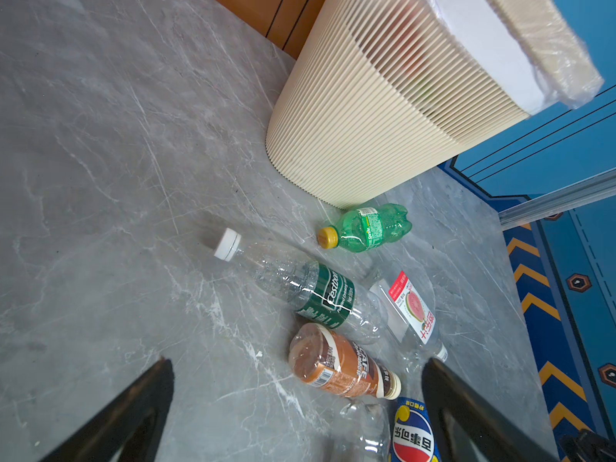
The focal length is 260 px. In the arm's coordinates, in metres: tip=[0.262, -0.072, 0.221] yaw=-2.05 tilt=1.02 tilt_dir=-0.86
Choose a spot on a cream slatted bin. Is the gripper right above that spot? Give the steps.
Cream slatted bin: at (389, 100)
Where the gripper would land: (184, 367)
Error right in the picture ≈ 0.113 m
Error up in the picture ≈ 0.216 m
Picture right, in the arm's axes = (cos(yaw), sin(yaw)) = (cos(-2.05), sin(-2.05)) = (-0.461, -0.887)
Picture up, in the arm's axes = (-sin(yaw), cos(yaw)) = (0.887, -0.461)
Move = error right * picture right + error up * picture up = 0.113 * (-0.461, -0.887) + 0.216 * (0.887, -0.461) = (0.139, -0.200) m
Goal = tip + move = (0.262, -0.072) + (0.139, -0.200) = (0.401, -0.272) m
Length of the move = sqrt(0.139^2 + (-0.200)^2) = 0.244 m
Lined up (within 0.02 m)? 0.244 >= 0.02, so no
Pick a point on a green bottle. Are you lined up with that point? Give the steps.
Green bottle: at (368, 226)
Where the gripper would land: (184, 367)
Error right in the picture ≈ 0.215 m
Error up in the picture ≈ 0.170 m
Picture right, in the arm's axes = (cos(yaw), sin(yaw)) = (cos(-2.05), sin(-2.05)) = (-0.461, -0.887)
Picture up, in the arm's axes = (-sin(yaw), cos(yaw)) = (0.887, -0.461)
Move = error right * picture right + error up * picture up = 0.215 * (-0.461, -0.887) + 0.170 * (0.887, -0.461) = (0.052, -0.269) m
Goal = tip + move = (0.262, -0.072) + (0.052, -0.269) = (0.314, -0.341) m
Length of the move = sqrt(0.052^2 + (-0.269)^2) = 0.274 m
Lined up (within 0.02 m)? 0.274 >= 0.02, so no
